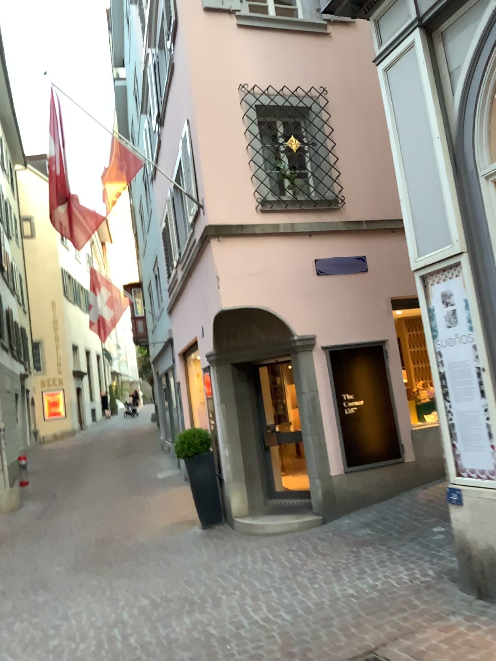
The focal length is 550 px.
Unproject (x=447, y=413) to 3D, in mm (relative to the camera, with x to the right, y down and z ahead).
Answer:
(1444, 648, 4000)

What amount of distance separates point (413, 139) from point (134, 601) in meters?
4.31

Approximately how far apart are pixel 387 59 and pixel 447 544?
13.2ft

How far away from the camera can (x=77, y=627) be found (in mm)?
4316

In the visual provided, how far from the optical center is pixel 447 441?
13.3 feet

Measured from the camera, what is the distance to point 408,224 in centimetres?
419

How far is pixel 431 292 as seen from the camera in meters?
4.09

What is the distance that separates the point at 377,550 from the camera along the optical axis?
494 centimetres

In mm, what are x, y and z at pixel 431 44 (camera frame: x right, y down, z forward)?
(1335, -2021, 4008)

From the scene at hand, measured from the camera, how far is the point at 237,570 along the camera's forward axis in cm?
497

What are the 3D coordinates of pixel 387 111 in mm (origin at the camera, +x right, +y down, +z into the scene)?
(1118, -1688, 4406)

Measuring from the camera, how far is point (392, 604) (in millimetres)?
3832

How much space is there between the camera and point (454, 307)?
392 cm

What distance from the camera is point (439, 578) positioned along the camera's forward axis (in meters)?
4.14
